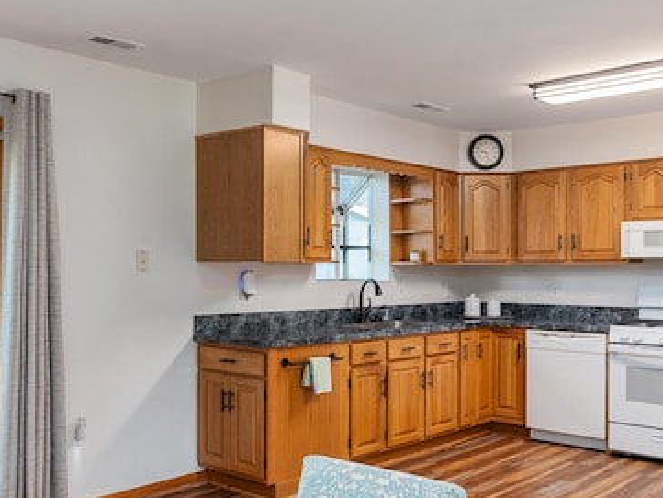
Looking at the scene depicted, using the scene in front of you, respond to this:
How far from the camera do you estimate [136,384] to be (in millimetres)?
4407

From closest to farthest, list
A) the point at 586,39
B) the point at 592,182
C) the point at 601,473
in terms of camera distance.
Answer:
1. the point at 586,39
2. the point at 601,473
3. the point at 592,182

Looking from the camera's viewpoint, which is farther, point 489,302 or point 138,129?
point 489,302

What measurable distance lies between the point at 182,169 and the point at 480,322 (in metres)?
2.83

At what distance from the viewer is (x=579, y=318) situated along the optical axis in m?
6.34

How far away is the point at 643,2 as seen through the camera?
3.52 meters

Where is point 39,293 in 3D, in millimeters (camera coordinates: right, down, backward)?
(-1431, 217, -3749)

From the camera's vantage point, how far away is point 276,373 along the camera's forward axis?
4.34 m

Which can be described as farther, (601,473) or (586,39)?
(601,473)

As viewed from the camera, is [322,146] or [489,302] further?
[489,302]

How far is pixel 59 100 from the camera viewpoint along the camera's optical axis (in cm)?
413

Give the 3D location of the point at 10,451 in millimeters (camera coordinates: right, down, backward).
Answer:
(-1551, 973, -3618)

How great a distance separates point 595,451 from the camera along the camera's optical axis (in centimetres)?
566

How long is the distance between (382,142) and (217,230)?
5.37ft

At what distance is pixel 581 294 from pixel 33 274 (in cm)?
438

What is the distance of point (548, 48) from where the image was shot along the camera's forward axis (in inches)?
165

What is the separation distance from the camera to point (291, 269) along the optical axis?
210 inches

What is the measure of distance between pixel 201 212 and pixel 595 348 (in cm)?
302

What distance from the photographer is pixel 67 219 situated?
412cm

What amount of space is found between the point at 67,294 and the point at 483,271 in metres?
4.01

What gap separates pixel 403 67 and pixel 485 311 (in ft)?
9.66

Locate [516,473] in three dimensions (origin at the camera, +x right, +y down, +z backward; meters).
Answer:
(1.22, 1.48, -5.04)

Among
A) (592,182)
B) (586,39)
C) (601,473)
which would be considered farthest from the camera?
(592,182)
